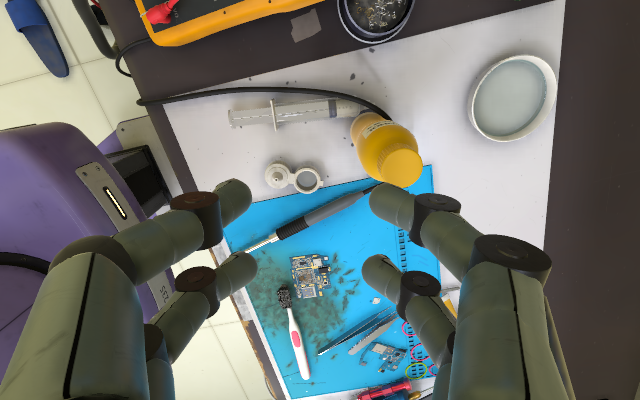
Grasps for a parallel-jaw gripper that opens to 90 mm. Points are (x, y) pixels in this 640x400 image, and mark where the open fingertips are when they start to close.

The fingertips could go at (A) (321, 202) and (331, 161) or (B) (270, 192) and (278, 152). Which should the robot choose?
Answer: B

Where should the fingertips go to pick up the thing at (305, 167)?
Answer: [[290, 196], [298, 154]]

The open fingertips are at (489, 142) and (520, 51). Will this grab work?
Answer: Yes

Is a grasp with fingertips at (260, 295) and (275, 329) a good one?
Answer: No

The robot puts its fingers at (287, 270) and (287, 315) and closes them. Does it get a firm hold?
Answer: Yes

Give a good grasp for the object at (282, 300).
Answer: [[272, 295], [299, 292]]

